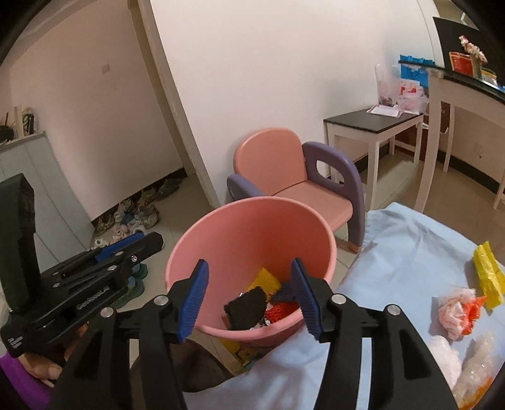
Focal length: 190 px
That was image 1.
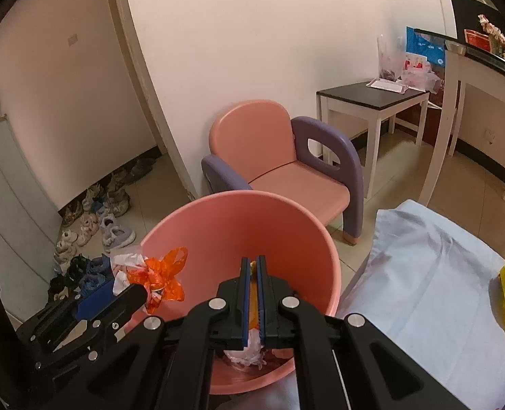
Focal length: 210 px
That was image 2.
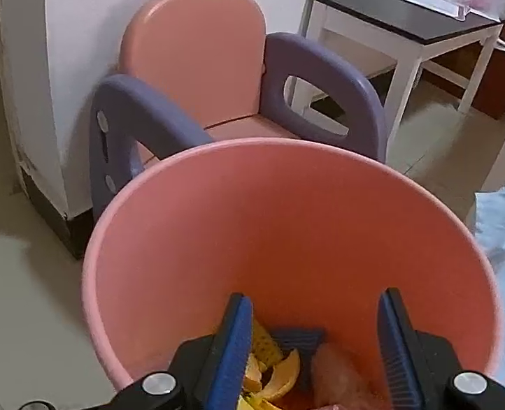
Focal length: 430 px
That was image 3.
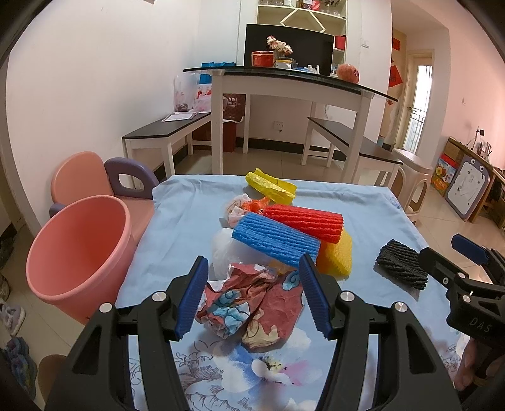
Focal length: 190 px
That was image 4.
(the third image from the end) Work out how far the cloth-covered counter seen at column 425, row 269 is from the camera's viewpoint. Approx. 0.155 m
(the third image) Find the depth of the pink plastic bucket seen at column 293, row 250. Approx. 0.338 m
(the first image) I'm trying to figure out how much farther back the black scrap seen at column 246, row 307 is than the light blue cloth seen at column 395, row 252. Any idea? Approx. 0.152 m
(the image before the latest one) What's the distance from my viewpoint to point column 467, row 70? Approx. 1.588 m
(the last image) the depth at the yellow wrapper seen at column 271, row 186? Approx. 0.343 m
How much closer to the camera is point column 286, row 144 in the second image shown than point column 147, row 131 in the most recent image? 0.197 m
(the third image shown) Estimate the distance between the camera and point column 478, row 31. Approx. 1.073 m
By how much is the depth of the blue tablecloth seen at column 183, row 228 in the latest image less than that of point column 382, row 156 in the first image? 1.016 m
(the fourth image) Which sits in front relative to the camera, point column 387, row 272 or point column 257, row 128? Point column 387, row 272
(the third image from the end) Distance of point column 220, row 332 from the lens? Approx. 0.065 m
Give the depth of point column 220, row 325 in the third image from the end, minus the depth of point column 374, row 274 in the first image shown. -0.120 m
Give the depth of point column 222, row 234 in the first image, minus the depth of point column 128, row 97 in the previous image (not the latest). -0.177 m
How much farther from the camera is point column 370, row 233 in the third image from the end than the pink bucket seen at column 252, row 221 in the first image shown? 0.433 m
